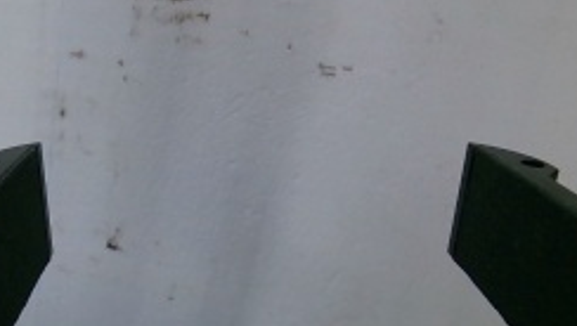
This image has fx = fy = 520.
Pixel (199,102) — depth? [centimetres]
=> about 25.4 cm
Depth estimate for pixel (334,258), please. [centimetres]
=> about 26.9 cm
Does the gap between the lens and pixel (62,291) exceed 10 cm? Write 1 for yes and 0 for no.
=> 1
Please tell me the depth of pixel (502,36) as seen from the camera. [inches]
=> about 9.9 in
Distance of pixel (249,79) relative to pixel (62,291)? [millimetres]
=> about 157 mm
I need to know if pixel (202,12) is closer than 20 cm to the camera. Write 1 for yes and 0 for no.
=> 0
